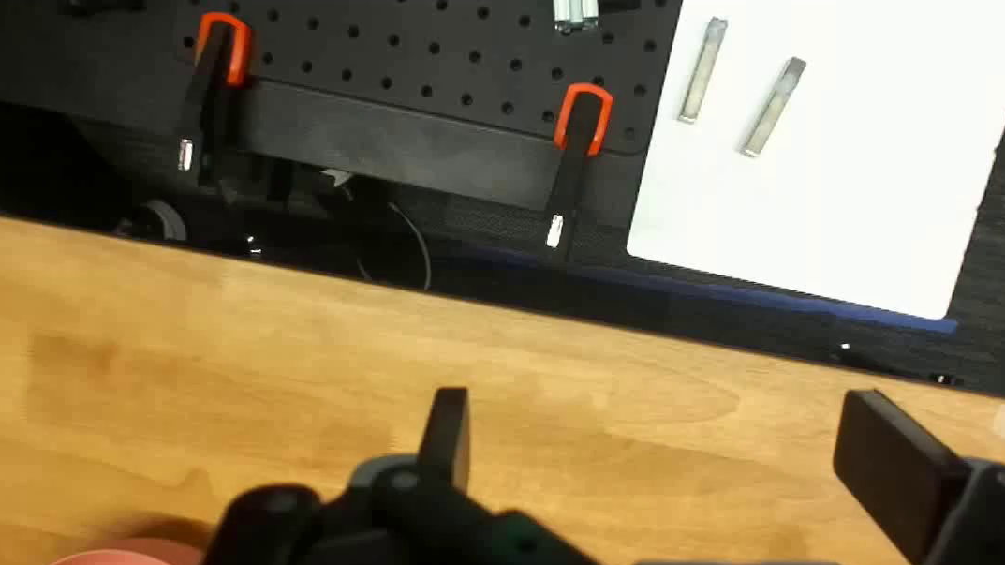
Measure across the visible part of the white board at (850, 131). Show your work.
True size ~ 20.7 cm
Edges: (663, 89), (992, 163)
Size in the image = sqrt((992 - 663)**2 + (163 - 89)**2) = 337 px
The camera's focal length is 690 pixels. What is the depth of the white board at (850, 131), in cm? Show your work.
Depth = focal length * true size / size in the image = 690 * 20.7 / 337 = 42.4 cm
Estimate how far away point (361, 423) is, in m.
0.485
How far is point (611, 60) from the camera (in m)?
0.419
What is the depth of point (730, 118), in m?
0.433
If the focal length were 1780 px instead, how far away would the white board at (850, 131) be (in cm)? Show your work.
Depth = focal length * true size / size in the image = 1780 * 20.7 / 337 = 109.3 cm
